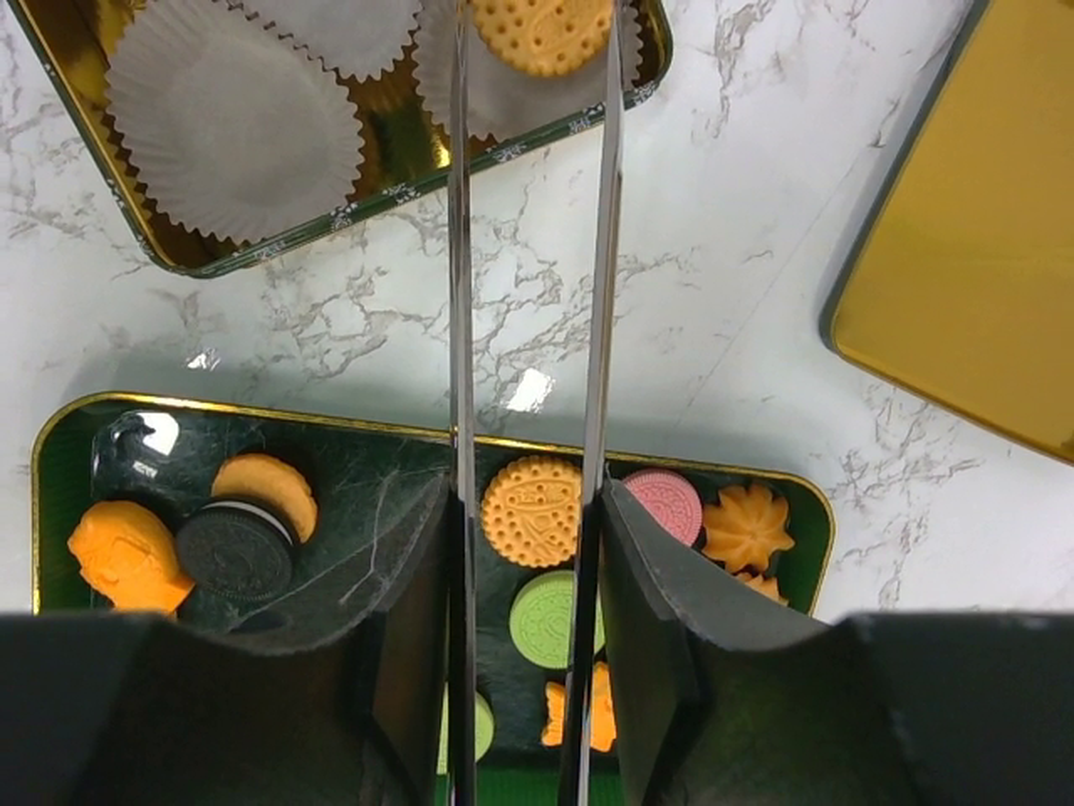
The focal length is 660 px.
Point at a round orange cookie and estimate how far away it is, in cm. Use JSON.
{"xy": [259, 477], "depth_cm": 24.7}
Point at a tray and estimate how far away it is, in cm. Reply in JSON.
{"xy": [72, 34], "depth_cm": 19.2}
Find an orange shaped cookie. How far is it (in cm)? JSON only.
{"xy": [747, 524], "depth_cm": 28.4}
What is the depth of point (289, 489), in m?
0.249
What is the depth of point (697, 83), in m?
0.251
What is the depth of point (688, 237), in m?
0.265
